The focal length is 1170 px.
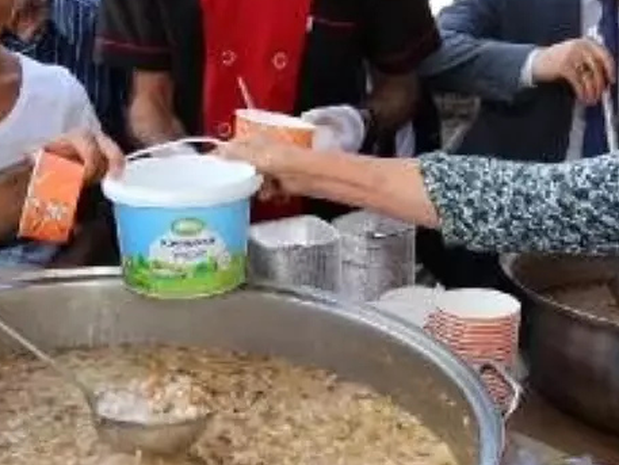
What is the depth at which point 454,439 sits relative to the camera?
1.66m

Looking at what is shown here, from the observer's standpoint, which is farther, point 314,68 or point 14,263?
point 314,68

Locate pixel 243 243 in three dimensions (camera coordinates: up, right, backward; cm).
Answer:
(-2, -9, -167)

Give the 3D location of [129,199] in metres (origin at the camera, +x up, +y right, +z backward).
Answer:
(0.04, -0.24, -1.58)

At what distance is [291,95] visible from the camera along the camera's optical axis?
285 cm

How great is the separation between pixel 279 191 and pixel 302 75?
2.59 ft

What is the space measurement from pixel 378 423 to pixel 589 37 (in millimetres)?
1736

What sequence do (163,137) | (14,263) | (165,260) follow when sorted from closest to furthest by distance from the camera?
(165,260) < (14,263) < (163,137)

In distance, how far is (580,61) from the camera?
111 inches

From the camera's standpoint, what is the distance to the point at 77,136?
73.2 inches

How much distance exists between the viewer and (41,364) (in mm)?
1904

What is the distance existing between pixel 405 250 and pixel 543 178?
36 centimetres

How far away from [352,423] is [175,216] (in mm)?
439

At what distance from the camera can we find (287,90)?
285 cm

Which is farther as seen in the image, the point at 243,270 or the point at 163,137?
the point at 163,137

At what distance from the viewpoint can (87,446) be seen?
1685mm

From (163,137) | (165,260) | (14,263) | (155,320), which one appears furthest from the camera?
(163,137)

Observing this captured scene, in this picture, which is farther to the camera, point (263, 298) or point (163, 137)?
point (163, 137)

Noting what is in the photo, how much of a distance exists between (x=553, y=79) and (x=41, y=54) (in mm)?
1404

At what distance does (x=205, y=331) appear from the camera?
1922 mm

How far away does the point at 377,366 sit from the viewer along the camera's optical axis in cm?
176

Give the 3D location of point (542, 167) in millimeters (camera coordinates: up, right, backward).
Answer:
(108, 385, -1944)

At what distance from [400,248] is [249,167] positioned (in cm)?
54
